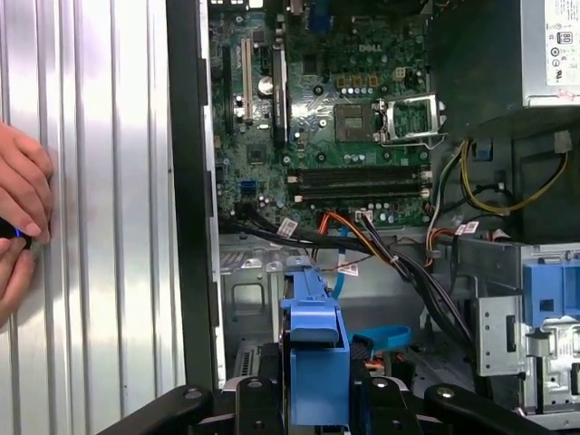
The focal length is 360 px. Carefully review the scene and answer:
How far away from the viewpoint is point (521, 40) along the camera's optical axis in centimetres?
27.2

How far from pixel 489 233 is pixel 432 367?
154mm

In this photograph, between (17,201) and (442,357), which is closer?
(17,201)

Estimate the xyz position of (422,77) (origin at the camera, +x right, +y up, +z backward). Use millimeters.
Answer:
(153, 164, -406)

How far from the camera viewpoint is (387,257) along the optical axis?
35.4 centimetres

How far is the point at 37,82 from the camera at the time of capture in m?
0.400

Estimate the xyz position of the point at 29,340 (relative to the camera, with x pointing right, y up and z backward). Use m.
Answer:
(-0.295, -0.136, -0.406)

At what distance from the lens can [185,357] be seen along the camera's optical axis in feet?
0.797

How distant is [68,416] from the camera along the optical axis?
410mm

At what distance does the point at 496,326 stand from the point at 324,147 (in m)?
0.240

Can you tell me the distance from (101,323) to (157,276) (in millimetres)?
85

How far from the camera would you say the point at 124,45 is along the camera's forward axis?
1.326 feet

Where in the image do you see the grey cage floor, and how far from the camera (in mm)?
[244, 298], 415 mm

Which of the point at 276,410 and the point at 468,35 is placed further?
the point at 468,35

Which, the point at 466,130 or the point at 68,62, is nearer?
the point at 466,130

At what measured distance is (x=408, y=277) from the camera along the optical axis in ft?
1.155

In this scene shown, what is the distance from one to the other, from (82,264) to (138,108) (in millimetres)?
188

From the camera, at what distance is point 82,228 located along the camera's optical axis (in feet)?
1.332
